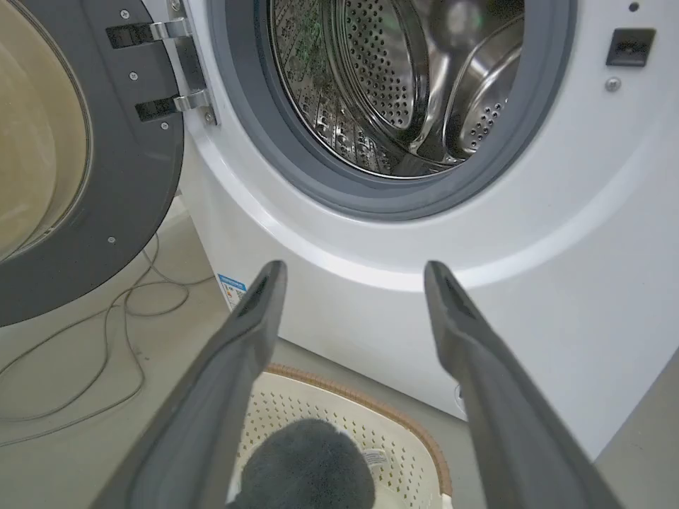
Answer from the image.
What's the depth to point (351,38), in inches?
about 26 inches

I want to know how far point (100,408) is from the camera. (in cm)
about 60 centimetres

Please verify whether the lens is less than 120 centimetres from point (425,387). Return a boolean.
true

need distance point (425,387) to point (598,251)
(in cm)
about 30 centimetres

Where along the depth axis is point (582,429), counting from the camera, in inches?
about 14 inches

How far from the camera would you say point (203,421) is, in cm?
about 6 centimetres

